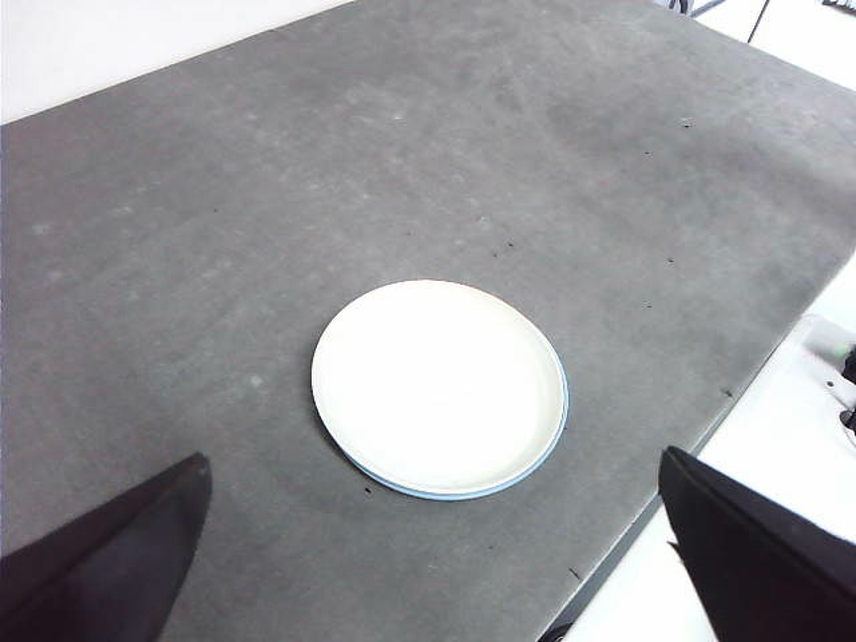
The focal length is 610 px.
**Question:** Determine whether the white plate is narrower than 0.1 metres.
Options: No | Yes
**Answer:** No

